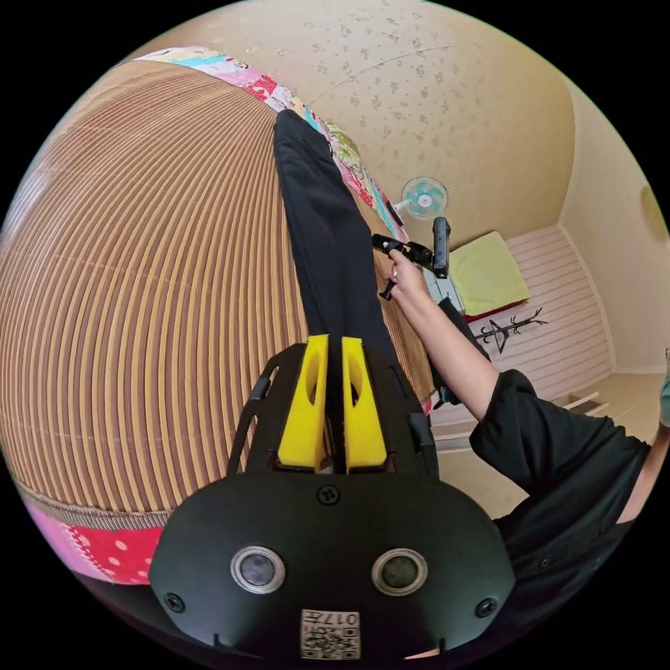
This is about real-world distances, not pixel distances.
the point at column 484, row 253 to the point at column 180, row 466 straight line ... 315 centimeters
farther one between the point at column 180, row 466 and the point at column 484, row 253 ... the point at column 484, row 253
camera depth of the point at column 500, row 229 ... 193 centimeters
